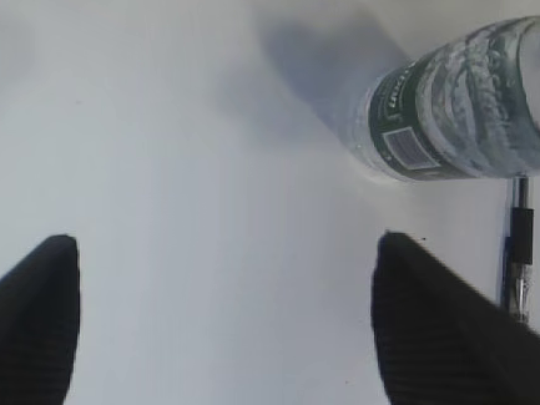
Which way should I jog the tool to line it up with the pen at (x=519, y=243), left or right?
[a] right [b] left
[a]
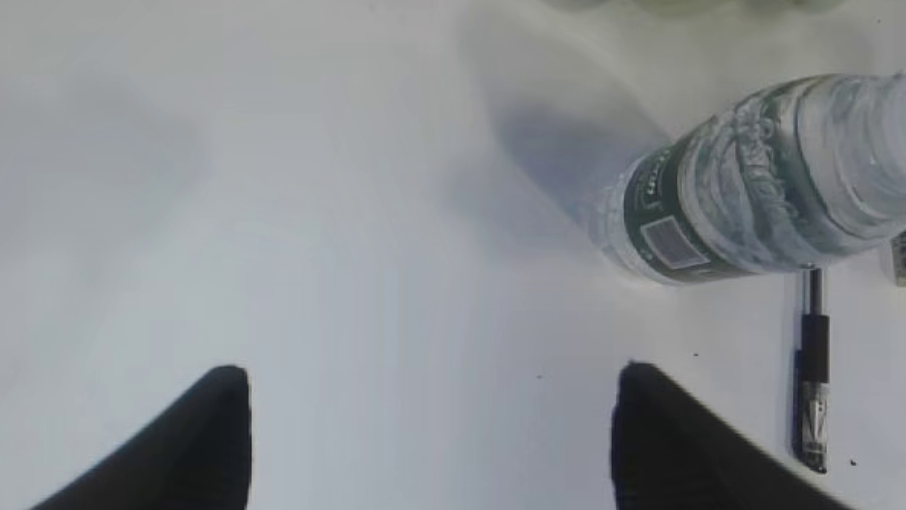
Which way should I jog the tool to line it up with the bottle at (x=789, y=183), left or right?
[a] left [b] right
[b]
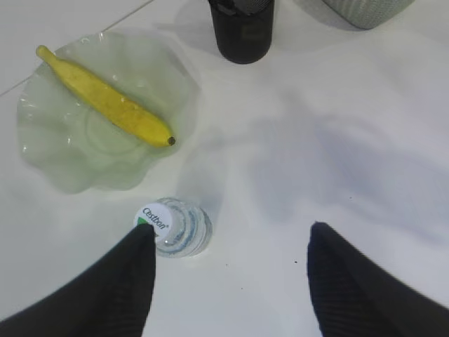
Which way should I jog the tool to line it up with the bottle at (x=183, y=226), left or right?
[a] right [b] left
[b]
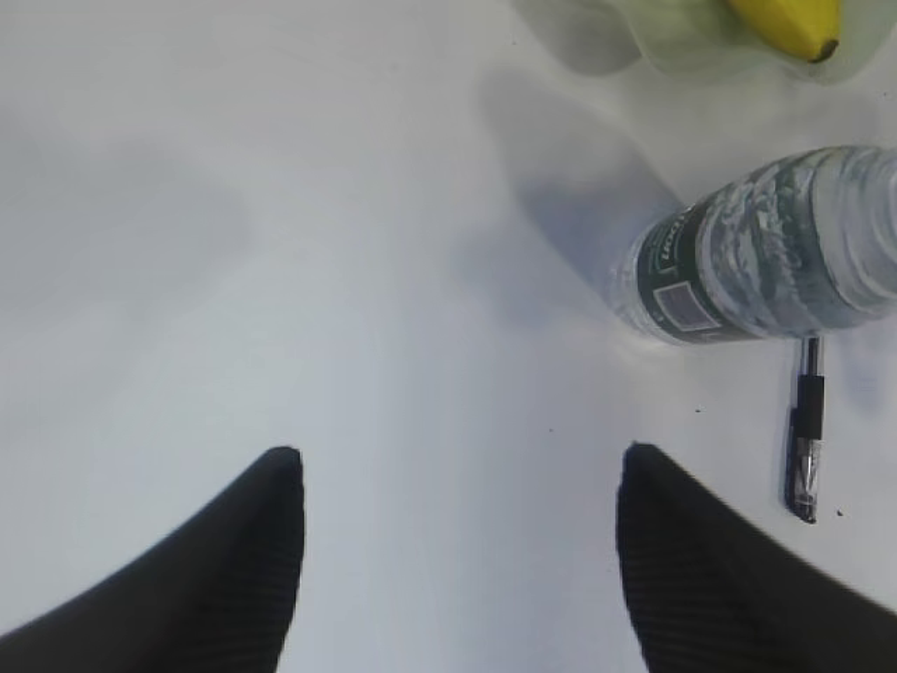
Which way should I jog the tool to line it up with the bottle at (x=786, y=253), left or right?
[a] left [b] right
[b]
